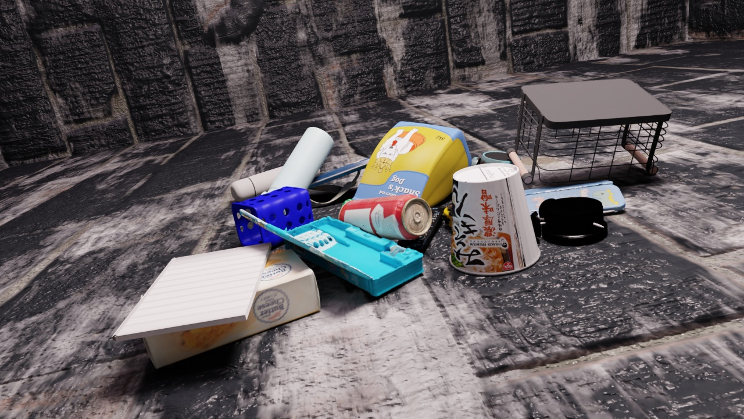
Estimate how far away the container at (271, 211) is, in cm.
94.9
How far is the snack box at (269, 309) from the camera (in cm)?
67.5
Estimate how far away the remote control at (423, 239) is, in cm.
85.9
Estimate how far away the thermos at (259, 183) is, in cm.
129.7
